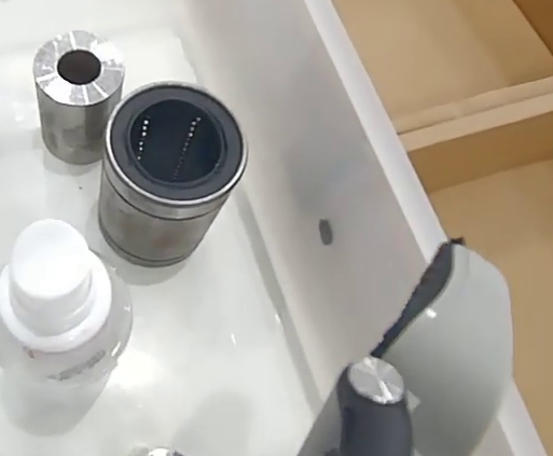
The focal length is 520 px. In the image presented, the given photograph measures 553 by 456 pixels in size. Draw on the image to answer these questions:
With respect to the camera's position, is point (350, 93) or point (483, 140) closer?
point (350, 93)

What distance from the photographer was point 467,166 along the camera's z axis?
27.3 cm

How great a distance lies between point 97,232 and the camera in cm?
22.9

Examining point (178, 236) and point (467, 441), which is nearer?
point (467, 441)

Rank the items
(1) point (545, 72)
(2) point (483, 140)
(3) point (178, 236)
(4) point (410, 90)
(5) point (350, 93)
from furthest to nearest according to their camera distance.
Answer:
(1) point (545, 72) → (4) point (410, 90) → (2) point (483, 140) → (3) point (178, 236) → (5) point (350, 93)

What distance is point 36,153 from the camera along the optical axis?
0.764 ft

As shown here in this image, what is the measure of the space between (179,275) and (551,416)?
187 millimetres

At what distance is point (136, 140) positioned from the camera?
188 millimetres

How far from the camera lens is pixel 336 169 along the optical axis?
19.3cm

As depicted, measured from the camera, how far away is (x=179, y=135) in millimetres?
199

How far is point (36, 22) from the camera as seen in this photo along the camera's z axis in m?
0.244

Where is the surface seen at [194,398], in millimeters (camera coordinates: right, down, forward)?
(-35, 73, 219)

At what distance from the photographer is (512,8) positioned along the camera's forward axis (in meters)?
0.371

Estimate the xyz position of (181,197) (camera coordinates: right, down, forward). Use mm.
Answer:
(-33, -11, 174)

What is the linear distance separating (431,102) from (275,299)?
152mm

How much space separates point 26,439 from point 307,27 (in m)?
0.191

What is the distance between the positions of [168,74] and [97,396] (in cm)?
16.9

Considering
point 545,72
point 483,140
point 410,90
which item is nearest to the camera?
point 483,140

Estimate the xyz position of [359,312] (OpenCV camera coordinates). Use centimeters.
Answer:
(2.8, 3.0, 20.0)

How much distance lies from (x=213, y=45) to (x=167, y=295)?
130mm

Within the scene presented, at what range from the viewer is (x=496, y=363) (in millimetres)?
96

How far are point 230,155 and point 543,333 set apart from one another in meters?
0.192

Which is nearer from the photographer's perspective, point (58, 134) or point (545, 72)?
point (58, 134)
